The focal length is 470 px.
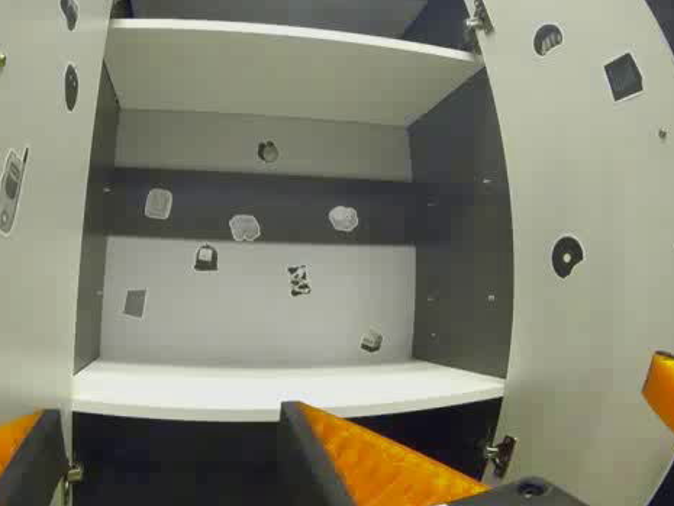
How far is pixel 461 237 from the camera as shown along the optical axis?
0.700 m

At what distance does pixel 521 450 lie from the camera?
18.44 inches

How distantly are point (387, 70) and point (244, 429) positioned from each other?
67.7cm

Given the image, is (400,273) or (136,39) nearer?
(136,39)

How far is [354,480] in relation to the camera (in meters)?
0.110

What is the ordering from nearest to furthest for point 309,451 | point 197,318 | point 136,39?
point 309,451 < point 136,39 < point 197,318

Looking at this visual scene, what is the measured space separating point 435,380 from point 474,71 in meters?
0.485

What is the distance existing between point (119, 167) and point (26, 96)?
48.0 cm

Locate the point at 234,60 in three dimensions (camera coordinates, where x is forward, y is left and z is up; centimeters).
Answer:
(58.9, 13.0, 30.7)

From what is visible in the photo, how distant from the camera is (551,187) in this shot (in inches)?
18.99

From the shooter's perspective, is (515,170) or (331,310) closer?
(515,170)

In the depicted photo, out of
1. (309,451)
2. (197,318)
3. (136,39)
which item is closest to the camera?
(309,451)

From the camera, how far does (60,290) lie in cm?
33.4

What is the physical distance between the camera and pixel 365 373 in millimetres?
694

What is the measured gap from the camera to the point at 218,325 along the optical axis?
729mm

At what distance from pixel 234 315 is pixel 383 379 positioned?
0.270 metres

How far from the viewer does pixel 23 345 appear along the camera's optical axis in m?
0.249

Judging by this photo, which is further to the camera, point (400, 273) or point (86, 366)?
point (400, 273)

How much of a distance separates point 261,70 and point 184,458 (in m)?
0.715

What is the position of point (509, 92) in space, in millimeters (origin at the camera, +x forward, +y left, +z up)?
(543, -239, 216)

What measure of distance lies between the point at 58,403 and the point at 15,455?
28.8 cm

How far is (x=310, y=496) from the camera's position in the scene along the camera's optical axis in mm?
112

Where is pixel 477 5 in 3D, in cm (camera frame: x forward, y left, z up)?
(55.8, -23.3, 37.3)
